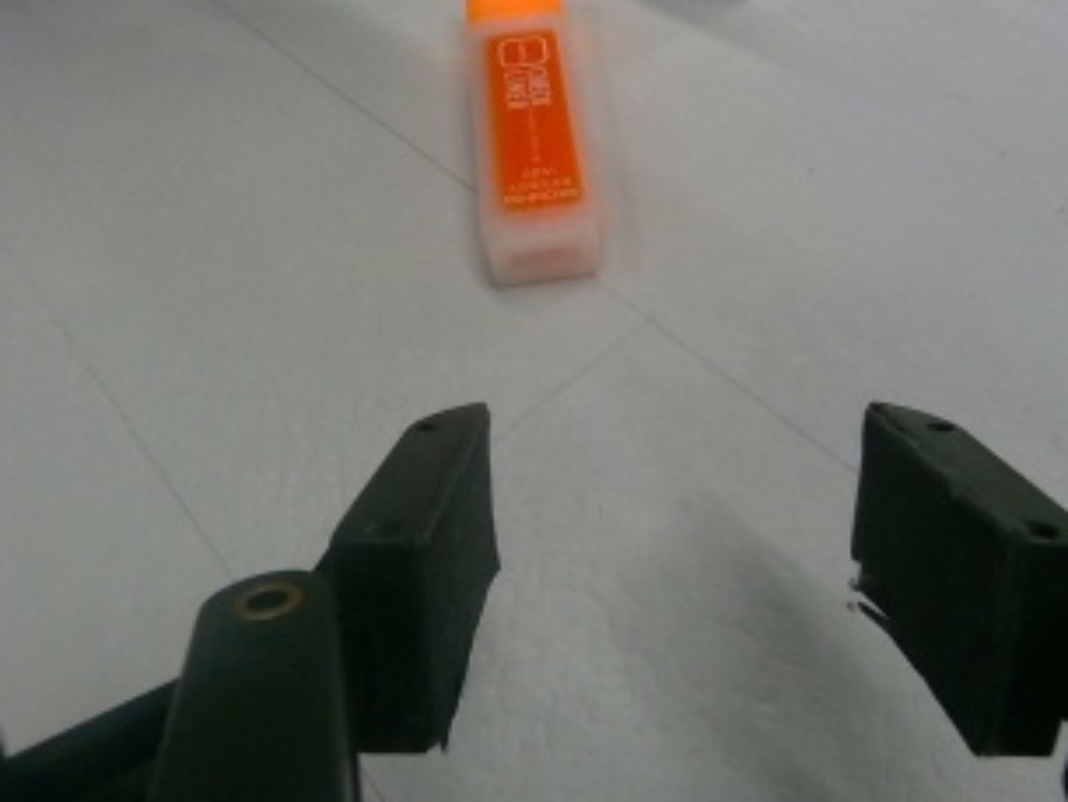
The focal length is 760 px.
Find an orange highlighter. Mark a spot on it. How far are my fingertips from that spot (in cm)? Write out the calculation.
Where the fingertips would meet: at (668, 463), depth ~ 11.2 cm
Orange highlighter: at (541, 215), depth ~ 15.9 cm
Forward = object depth - fingertip depth = 15.9 - 11.2 = 4.7 cm
Right of the fingertips ~ -2.3 cm
Down from the fingertips ~ -4.9 cm
Distance = sqrt(forward**2 + right**2 + down**2) = sqrt(4.7**2 + (-2.3)**2 + (-4.9)**2) = 7.2 cm
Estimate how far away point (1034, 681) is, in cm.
6.9
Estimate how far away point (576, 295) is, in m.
0.166
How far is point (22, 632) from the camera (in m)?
0.131
